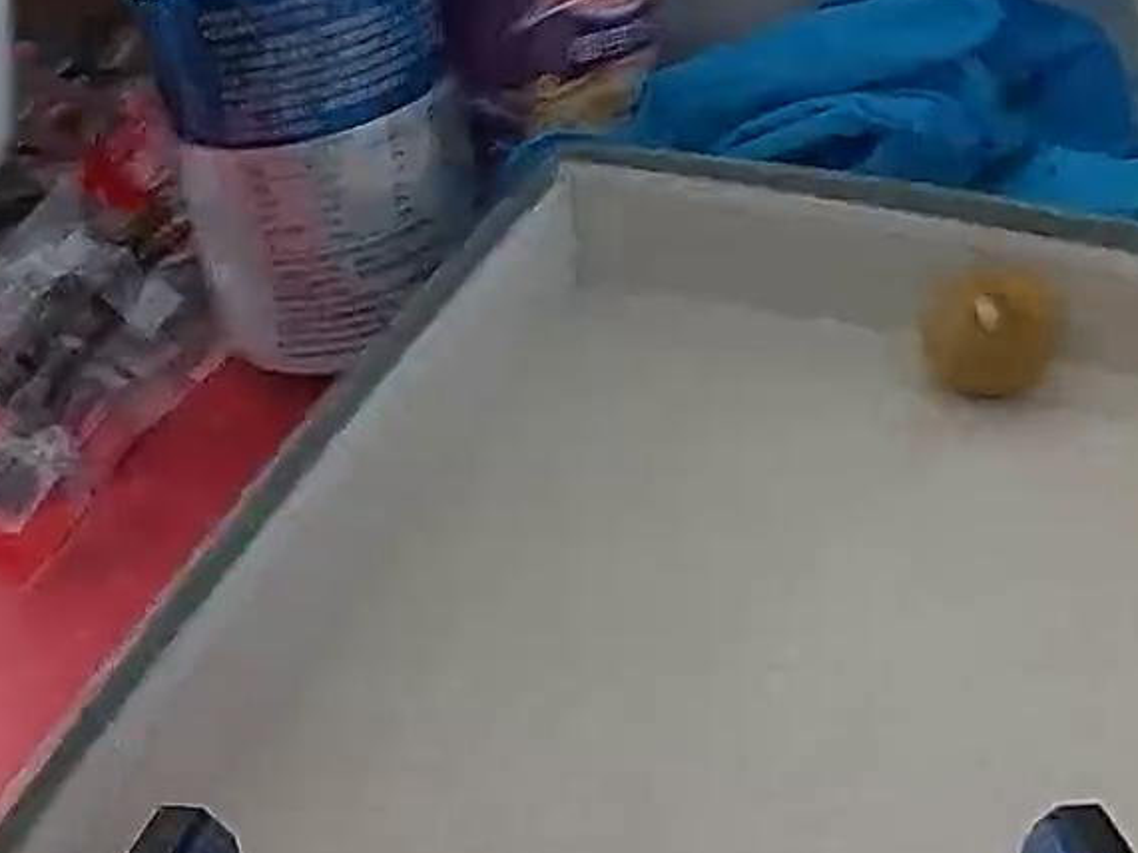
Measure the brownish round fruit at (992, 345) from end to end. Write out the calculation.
True size: about 2.8 cm
Endpoints: (992, 264), (992, 403)
Size in pixels = 403 - 264 = 139 px
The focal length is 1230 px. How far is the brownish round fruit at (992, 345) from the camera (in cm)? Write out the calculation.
Distance = focal length * true size / size in pixels = 1230 * 2.8 / 139 = 24.8 cm
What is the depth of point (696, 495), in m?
0.23
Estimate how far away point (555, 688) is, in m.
0.20
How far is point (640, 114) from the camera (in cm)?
28.4
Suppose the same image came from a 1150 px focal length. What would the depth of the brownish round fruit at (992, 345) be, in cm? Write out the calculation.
Distance = focal length * true size / size in pixels = 1150 * 2.8 / 139 = 23.2 cm
